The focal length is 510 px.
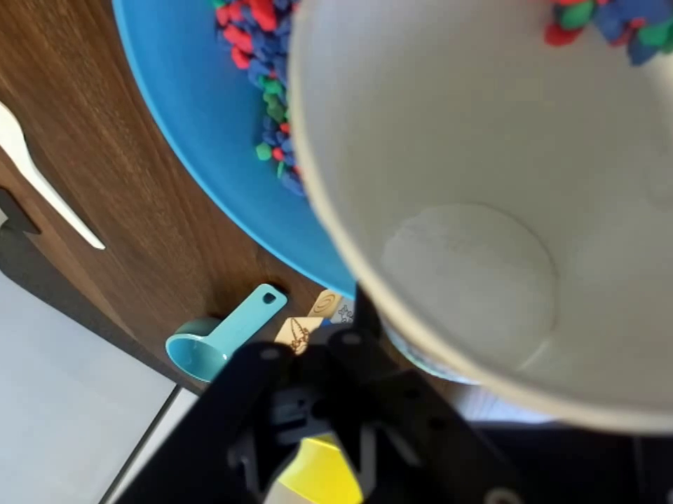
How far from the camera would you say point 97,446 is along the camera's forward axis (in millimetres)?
1525

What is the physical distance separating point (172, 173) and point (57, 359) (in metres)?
1.491

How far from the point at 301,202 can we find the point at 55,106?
0.620 ft

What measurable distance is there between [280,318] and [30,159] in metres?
0.196

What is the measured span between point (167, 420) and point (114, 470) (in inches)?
7.51

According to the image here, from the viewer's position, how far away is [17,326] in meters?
1.555

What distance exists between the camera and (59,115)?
0.314 m

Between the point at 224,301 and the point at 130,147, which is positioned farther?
the point at 224,301

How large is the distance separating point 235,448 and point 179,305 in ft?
1.252

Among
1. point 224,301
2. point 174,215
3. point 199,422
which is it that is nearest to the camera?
point 199,422

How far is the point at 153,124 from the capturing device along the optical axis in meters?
0.286

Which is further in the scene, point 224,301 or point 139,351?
point 139,351

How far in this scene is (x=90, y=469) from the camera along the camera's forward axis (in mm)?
1493

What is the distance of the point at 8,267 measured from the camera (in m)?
1.517

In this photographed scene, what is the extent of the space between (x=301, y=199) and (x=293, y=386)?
10.7 centimetres

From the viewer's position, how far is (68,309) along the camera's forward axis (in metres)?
1.576

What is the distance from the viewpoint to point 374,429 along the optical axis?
99 millimetres

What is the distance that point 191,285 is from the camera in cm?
41.3

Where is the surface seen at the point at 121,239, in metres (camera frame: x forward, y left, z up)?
(0.402, 0.162, 0.009)

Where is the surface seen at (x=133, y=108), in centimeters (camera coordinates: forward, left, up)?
(28.3, 10.7, 7.7)

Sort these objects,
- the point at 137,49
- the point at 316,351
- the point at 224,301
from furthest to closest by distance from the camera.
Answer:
the point at 224,301, the point at 137,49, the point at 316,351

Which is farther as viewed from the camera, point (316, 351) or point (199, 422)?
point (316, 351)

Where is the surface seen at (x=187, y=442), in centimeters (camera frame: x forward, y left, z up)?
(8.9, 2.5, -3.2)
